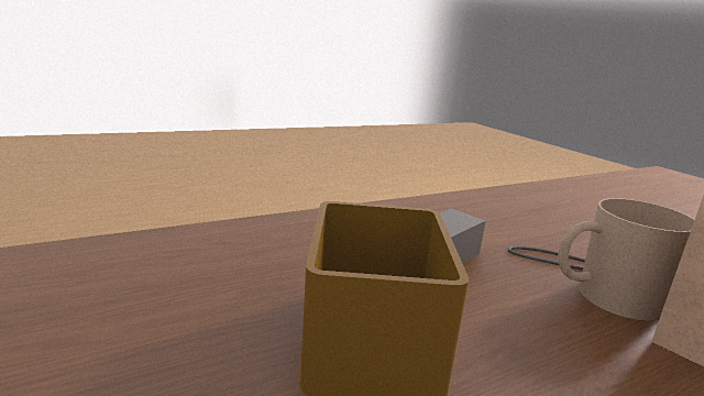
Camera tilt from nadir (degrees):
70
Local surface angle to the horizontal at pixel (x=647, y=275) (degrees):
88
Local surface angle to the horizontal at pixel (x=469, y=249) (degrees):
90
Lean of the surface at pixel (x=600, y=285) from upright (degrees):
2
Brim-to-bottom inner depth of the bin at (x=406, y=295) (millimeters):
95
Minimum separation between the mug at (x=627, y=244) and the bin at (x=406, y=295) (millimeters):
148
